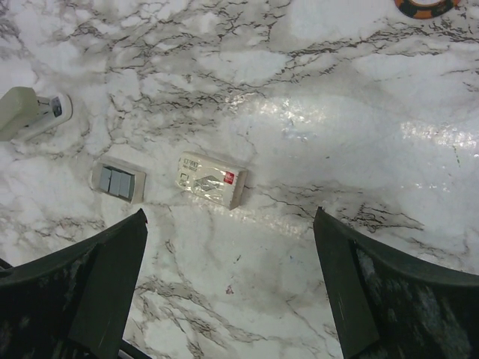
Could you tell me the width of the small white box at pixel (215,179) in inches? Roughly 1.2 inches
The small white box at pixel (215,179) — how long is it in inches? Roughly 2.2 inches
Compute the depth of the small white box at pixel (215,179) in camera coordinates. (in inches) Roughly 8.9 inches
